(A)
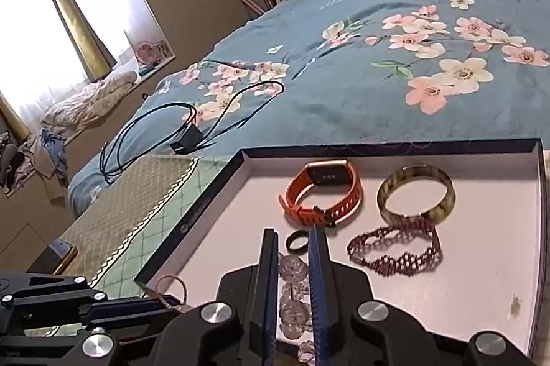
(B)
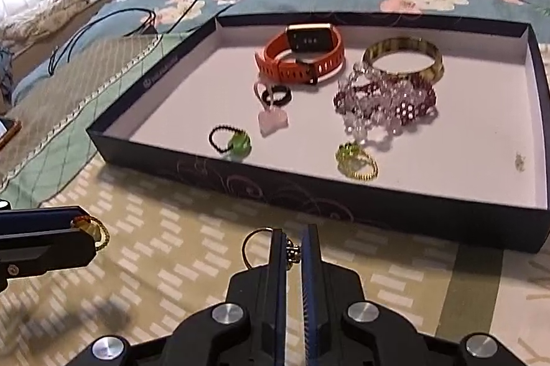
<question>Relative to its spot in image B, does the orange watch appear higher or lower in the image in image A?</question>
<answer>lower</answer>
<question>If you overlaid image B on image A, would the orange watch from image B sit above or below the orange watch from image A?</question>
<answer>above</answer>
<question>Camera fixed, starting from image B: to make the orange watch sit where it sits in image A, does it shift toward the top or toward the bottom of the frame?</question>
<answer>toward the bottom</answer>
